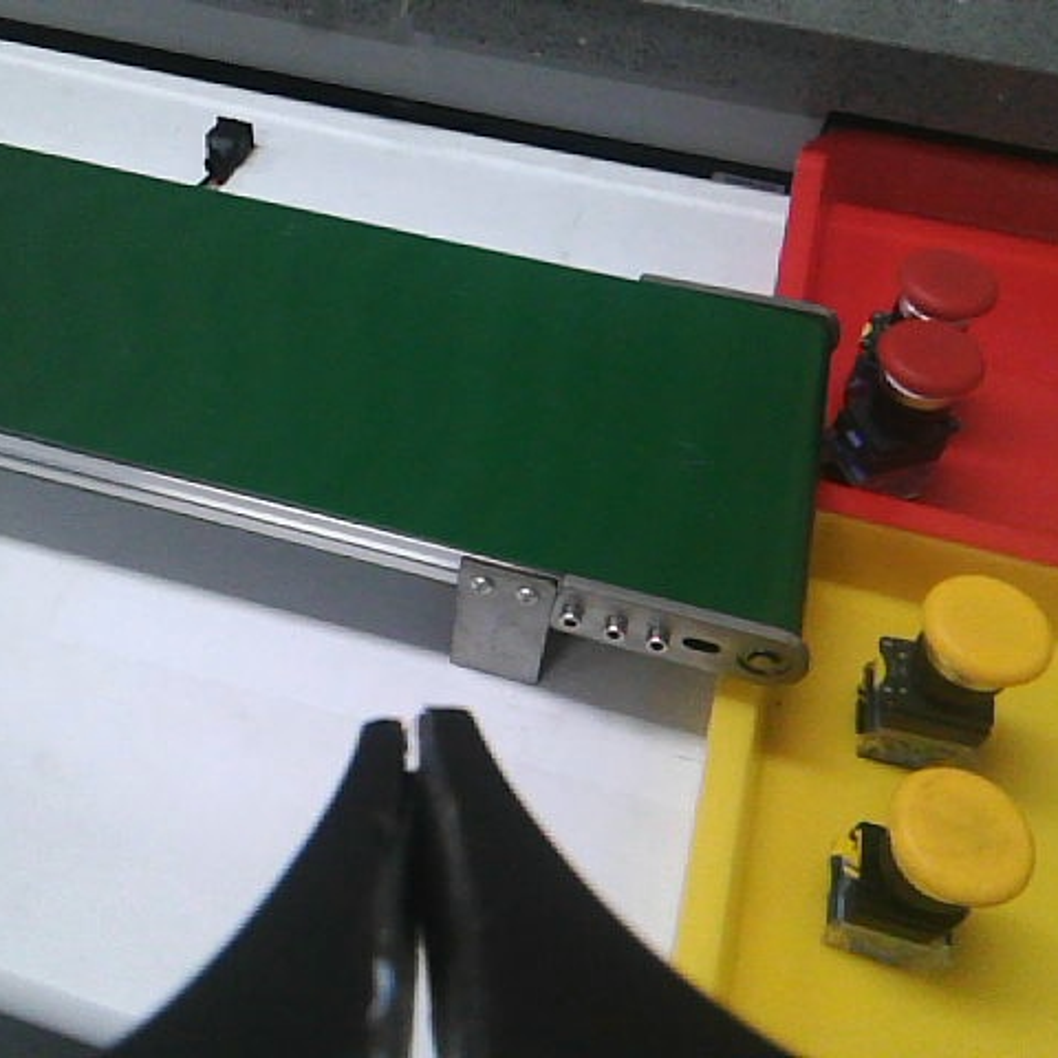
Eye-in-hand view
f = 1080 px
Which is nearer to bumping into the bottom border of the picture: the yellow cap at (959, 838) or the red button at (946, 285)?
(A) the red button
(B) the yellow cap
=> B
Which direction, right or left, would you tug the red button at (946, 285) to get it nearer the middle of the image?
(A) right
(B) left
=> B
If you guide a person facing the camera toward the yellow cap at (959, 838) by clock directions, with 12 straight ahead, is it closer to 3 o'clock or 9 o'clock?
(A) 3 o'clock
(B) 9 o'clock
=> B
